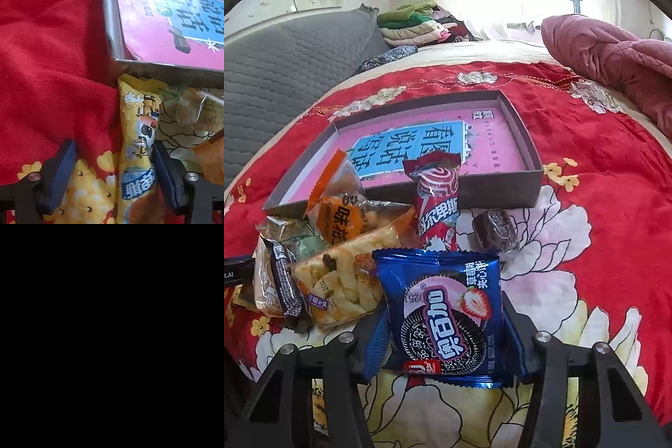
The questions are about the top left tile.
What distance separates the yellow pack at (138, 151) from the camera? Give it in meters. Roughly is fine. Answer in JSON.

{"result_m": 0.10}

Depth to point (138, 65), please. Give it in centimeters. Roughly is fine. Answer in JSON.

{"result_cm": 10}

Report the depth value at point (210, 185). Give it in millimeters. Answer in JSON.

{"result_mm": 69}

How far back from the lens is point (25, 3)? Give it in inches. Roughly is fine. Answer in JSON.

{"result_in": 6}

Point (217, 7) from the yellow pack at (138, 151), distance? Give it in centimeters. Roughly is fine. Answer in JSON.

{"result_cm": 25}

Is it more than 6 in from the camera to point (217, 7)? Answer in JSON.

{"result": true}

